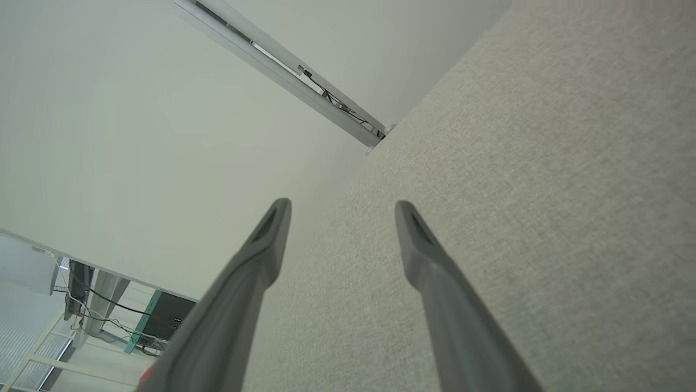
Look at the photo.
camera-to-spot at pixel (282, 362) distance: 29.4 centimetres
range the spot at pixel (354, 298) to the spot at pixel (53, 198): 107.6 centimetres
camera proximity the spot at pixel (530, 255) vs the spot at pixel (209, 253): the spot at pixel (530, 255)
